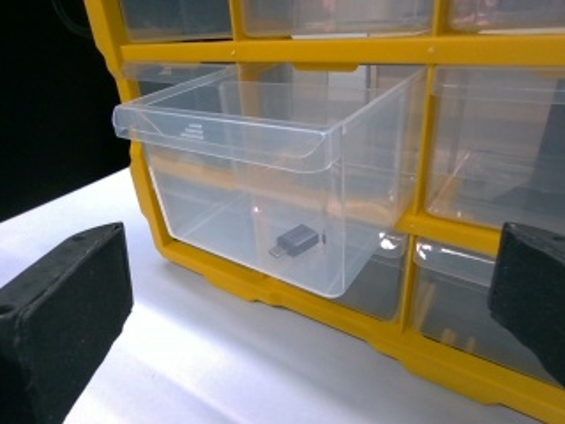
<question>How wide must the gripper open to fit around the drawer at pixel (281, 145)?</question>
<answer>14.2 centimeters</answer>
<question>From this vantage point, how far off is the organizer at pixel (507, 82)?</question>
<answer>16.5 centimeters</answer>
<question>distance from camera to the small black usb adapter?</question>
<answer>16.8 centimeters</answer>
<question>How much distance lies between the drawer at pixel (281, 145) and the organizer at pixel (507, 82), point to point?</question>
<answer>10.9 centimeters</answer>
